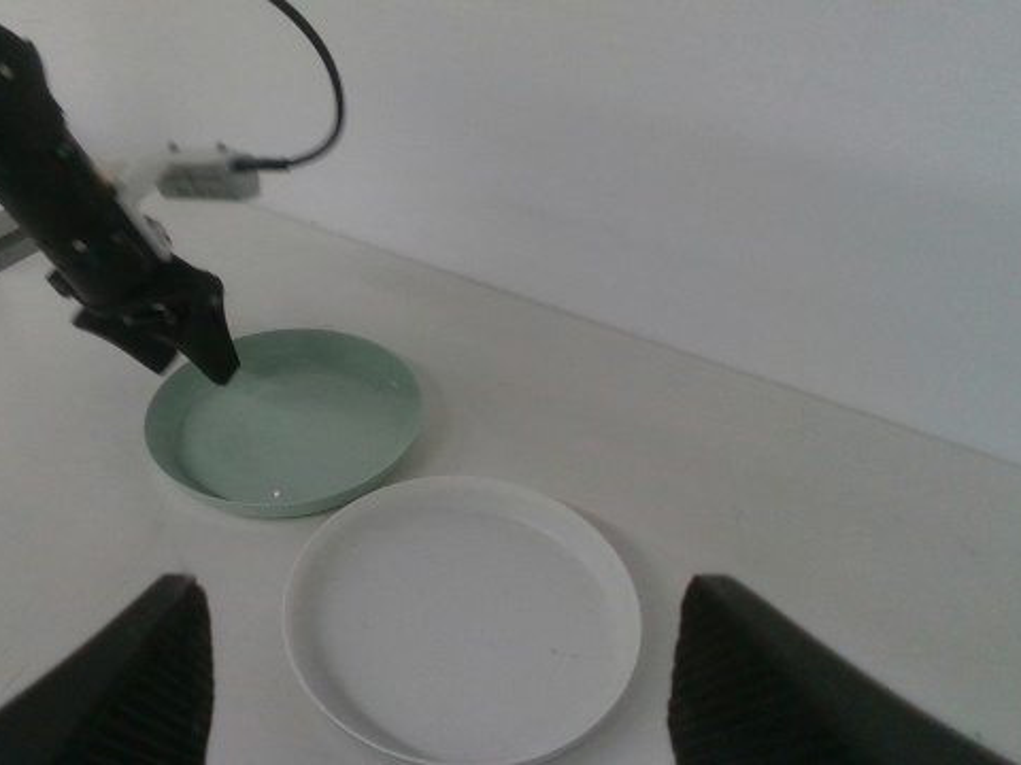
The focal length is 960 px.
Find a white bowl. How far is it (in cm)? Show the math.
Position in the image: (464, 617)
Edges: (283, 620), (641, 620)
Size in pixels = 641 - 283 = 358 px
Real size ≈ 18.7 cm
Distance from the camera = focal length * real size / size in pixels = 960 * 18.7 / 358 = 50.1 cm
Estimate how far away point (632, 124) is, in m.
0.64
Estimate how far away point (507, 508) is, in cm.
57.4
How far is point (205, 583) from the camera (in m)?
0.55
